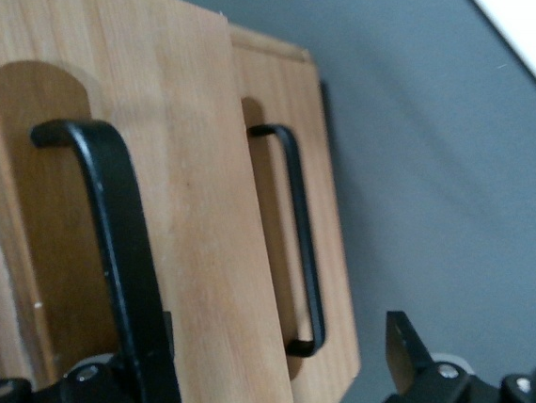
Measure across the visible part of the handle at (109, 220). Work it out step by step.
True size ≈ 9.0 cm
Endpoints: (69, 120), (180, 398)
Size in pixels = √((180 - 69)² + (398 - 120)²) = 299 px
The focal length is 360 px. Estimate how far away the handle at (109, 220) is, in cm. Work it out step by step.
Depth = focal length × true size / size in pixels = 360 × 9.0 / 299 = 10.8 cm
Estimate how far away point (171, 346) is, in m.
0.113
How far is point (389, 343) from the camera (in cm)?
13.2
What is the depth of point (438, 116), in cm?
31.3
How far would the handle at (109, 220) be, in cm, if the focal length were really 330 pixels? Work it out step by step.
Depth = focal length × true size / size in pixels = 330 × 9.0 / 299 = 9.9 cm
